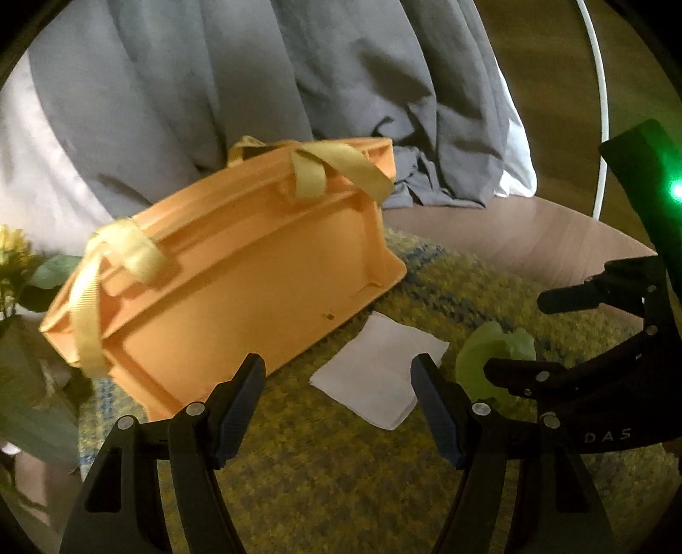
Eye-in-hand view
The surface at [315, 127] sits 0.38 meters from the camera.
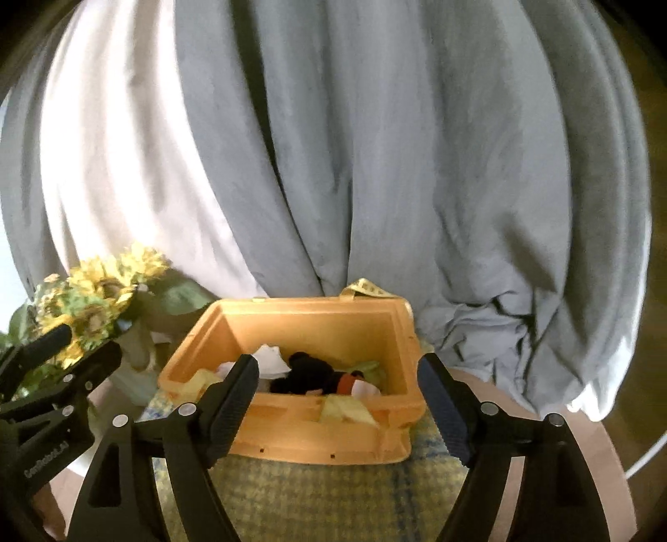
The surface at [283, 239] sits 0.34 meters from the camera.
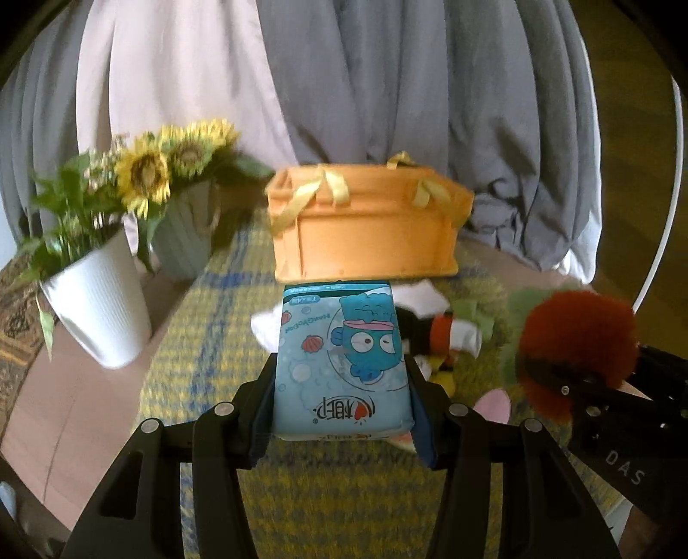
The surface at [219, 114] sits 0.37 meters from the camera.
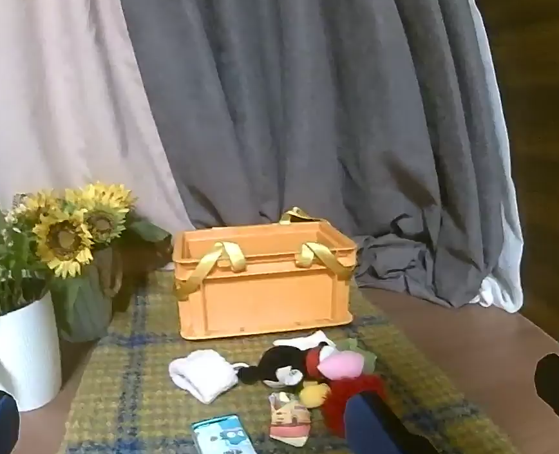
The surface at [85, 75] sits 0.64 meters from the camera.
